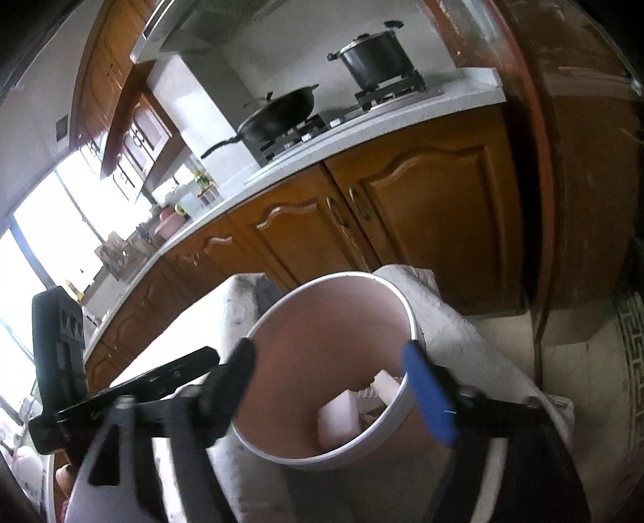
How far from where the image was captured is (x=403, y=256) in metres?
0.72

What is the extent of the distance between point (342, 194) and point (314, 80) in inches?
26.76

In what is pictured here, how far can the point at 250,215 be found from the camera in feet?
2.68

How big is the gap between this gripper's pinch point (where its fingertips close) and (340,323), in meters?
0.20

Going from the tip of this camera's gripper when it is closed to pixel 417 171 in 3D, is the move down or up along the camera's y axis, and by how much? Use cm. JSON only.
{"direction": "up", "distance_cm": 28.1}

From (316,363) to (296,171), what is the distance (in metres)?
0.49

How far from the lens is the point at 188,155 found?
1.39 metres

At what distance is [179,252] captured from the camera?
1.24 metres

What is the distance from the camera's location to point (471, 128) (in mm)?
383

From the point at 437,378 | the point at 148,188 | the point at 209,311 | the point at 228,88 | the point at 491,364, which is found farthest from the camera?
the point at 148,188

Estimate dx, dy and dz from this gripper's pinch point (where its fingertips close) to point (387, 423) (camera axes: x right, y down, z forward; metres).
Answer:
(0.038, 0.059, 0.009)

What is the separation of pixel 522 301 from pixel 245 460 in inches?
35.29

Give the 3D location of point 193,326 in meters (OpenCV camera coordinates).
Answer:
(-0.271, 0.100, 0.446)

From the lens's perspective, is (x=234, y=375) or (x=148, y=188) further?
(x=148, y=188)

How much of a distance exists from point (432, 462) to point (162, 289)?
1.66 meters

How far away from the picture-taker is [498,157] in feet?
1.31

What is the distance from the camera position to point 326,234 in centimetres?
76.1

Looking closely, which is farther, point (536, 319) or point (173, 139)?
point (173, 139)

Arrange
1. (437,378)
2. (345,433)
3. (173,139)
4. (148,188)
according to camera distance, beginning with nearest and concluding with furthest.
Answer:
(437,378)
(345,433)
(173,139)
(148,188)

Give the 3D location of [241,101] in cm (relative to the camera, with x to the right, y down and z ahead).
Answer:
(-40.8, -83.2, 91.6)

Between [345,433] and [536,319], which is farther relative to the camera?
[536,319]

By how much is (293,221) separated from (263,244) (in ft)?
0.65

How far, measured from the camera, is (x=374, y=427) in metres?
0.13

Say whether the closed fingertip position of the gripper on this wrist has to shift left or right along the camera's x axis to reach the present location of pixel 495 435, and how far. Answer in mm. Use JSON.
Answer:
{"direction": "right", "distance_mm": 54}

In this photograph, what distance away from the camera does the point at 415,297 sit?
1.647 ft

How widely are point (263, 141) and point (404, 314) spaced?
899 millimetres

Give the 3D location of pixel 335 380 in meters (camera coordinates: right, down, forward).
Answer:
(0.013, 0.153, 0.345)
